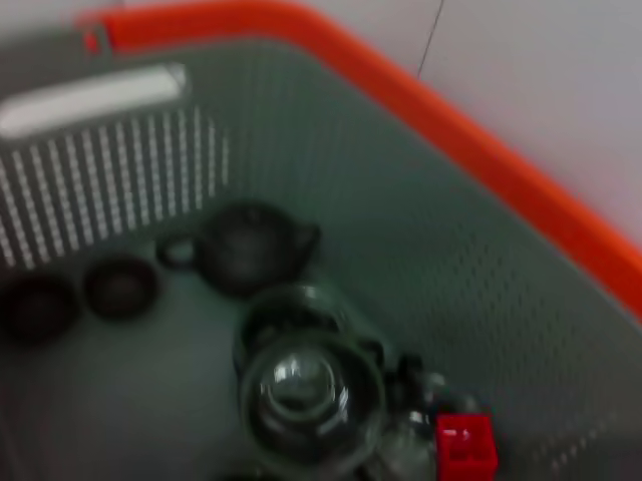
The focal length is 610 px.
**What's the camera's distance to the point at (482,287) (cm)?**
33.9

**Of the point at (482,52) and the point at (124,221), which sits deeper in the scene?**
point at (124,221)

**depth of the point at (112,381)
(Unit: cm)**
38.2

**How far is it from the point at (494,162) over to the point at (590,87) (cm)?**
6.8

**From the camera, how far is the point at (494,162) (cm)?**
29.7

